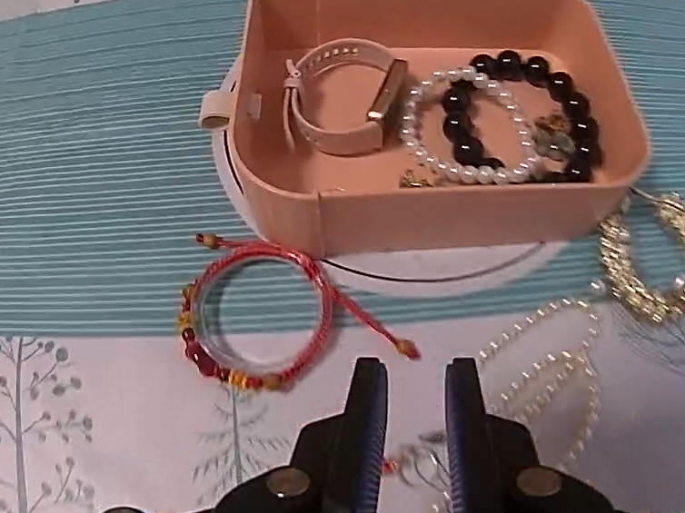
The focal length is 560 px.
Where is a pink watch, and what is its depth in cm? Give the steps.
Position in the image: (352, 51)
Edge pixels: (284, 94), (402, 98)
Span in the image = √((402 - 284)² + (98 - 94)²) = 118 px
True span ≈ 5.7 cm
Distance = focal length × true span / span in the image = 560 × 5.7 / 118 = 27.1 cm
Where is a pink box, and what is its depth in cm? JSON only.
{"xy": [317, 202], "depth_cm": 19.8}
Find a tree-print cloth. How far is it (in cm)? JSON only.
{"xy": [24, 390], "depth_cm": 18.9}
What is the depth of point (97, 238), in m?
0.230
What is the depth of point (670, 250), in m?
0.257
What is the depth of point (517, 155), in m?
0.271
